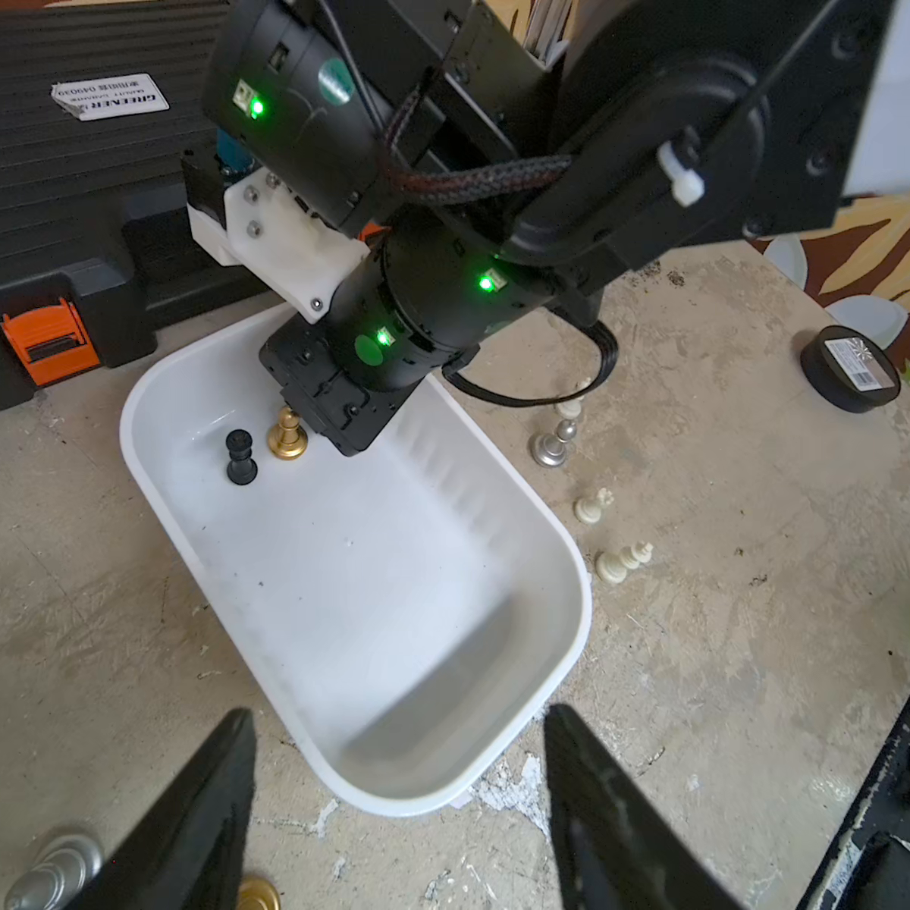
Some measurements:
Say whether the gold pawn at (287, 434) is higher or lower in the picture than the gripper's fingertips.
higher

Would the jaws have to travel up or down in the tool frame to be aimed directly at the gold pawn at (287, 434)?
down

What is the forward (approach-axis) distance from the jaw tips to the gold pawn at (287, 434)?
around 22.6 centimeters

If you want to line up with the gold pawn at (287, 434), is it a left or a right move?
left

